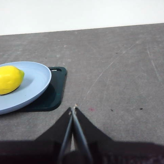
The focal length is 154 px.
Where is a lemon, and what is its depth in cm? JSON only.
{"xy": [4, 79], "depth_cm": 31.1}
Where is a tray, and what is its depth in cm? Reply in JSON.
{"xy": [51, 94], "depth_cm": 33.3}
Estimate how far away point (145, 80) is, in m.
0.351
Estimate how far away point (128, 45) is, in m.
0.522
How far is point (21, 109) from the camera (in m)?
0.304
